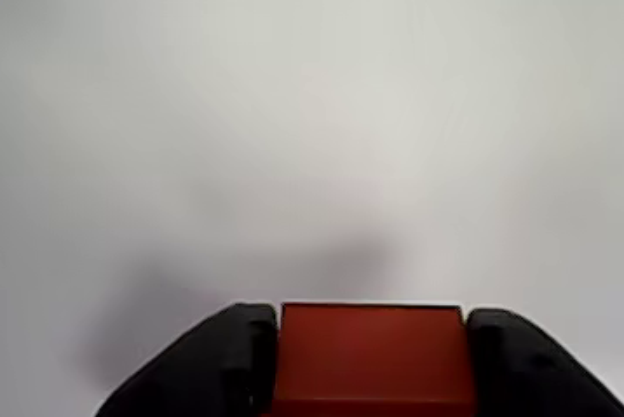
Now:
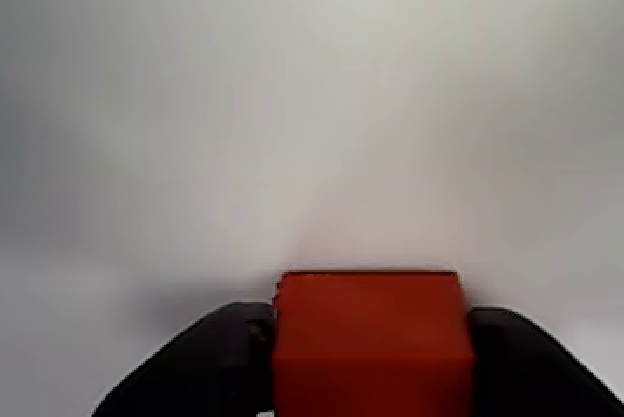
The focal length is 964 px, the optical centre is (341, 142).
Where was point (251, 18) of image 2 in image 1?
[337, 249]
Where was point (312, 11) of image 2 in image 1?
[382, 262]
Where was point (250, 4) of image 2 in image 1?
[341, 240]
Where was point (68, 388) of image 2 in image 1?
out of view
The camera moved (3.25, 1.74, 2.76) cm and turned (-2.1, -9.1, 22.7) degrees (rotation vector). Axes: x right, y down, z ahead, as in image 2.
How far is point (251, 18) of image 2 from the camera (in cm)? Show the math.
In image 1: (337, 249)
Lens distortion: small
With the camera's turn undone = (337, 249) rotated by (2.1, 9.1, -22.7) degrees = (523, 178)
Shift in x = 523 − 251 = 272 px
Pixels from centre = 523 − 341 = 182 px
Depth = (focal length × move right − pixels from centre × move ahead) ÷ shift = (964 × 3.25 − 182 × 2.76) ÷ 272 = (3133 − 502.32) ÷ 272 = 2630.68 ÷ 272 = 9.7 cm
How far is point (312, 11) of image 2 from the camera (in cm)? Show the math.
In image 1: (382, 262)
Lens distortion: small
With the camera's turn undone = (382, 262) rotated by (2.1, 9.1, -22.7) degrees = (571, 173)
Shift in x = 571 − 312 = 259 px
Pixels from centre = 571 − 341 = 230 px
Depth = (focal length × move right − pixels from centre × move ahead) ÷ shift = (964 × 3.25 − 230 × 2.76) ÷ 259 = (3133 − 634.8) ÷ 259 = 2498.2 ÷ 259 = 9.6 cm
